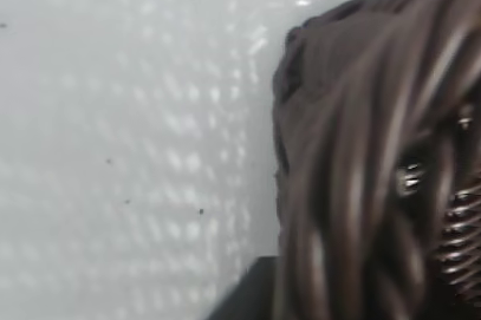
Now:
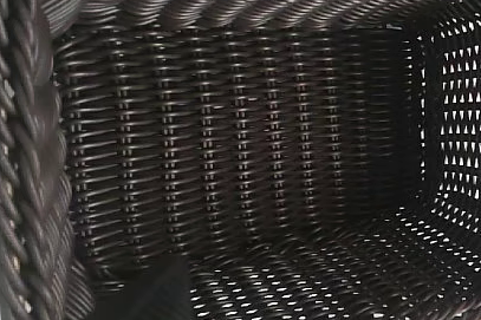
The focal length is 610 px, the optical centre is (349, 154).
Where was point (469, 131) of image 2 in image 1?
out of view
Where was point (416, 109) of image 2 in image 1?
out of view
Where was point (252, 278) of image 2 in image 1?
out of view
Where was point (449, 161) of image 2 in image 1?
out of view
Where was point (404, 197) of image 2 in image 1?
out of view
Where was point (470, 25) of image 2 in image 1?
out of view
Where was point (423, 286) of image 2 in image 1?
out of view
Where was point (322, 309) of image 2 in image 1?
out of view
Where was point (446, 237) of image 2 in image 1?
out of view
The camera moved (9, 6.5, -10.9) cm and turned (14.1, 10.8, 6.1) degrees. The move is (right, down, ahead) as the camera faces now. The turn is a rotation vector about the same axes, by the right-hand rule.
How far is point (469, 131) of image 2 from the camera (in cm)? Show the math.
Match in image 1: out of view, so can't triangulate
Estimated depth: about 38.1 cm
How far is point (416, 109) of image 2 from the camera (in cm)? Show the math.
Match in image 1: out of view, so can't triangulate
Estimated depth: about 40.4 cm
